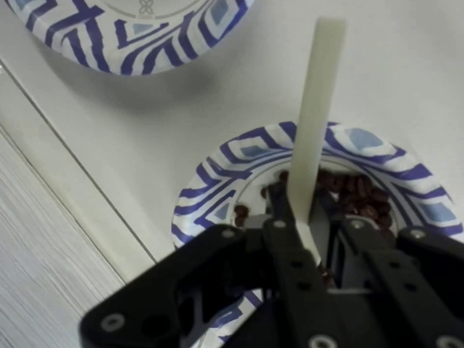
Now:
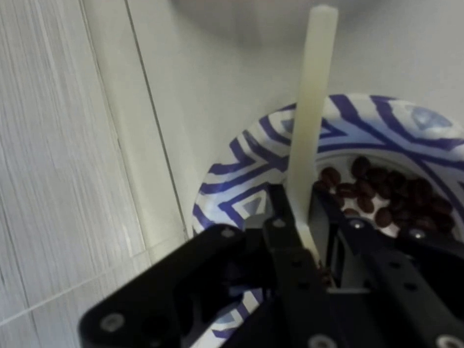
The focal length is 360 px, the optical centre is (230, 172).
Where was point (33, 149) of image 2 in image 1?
[6, 273]
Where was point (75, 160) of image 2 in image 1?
[46, 261]
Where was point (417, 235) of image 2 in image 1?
on the gripper
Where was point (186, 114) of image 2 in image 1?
[124, 178]
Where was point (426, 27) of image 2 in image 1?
[291, 53]
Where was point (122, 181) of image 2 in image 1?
[93, 253]
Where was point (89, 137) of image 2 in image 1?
[49, 233]
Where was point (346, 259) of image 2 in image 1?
on the gripper
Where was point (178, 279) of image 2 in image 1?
on the gripper
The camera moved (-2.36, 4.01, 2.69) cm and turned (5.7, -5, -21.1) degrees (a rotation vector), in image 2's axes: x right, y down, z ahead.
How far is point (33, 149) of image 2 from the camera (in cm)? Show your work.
Match in image 1: (6, 273)
Lens distortion: small
With the camera's turn undone = (6, 273) rotated by (-5.7, 5, 21.1) degrees = (16, 225)
Parallax in y = 225 - 149 = 76 px
Pixels from centre = 225 - 172 = 53 px
Depth = (focal length * move down - pixels from centre * move ahead) / parallax = (360 * 4.01 - 53 * 2.69) / 76 = (1443.6 - 142.57) / 76 = 1301.03 / 76 = 17.1 cm
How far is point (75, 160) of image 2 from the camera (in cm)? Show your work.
Match in image 1: (46, 261)
Lens distortion: small
With the camera's turn undone = (46, 261) rotated by (-5.7, 5, 21.1) degrees = (55, 229)
Parallax in y = 229 - 160 = 69 px
Pixels from centre = 229 - 172 = 57 px
Depth = (focal length * move down - pixels from centre * move ahead) / parallax = (360 * 4.01 - 57 * 2.69) / 69 = (1443.6 - 153.33) / 69 = 1290.27 / 69 = 18.7 cm
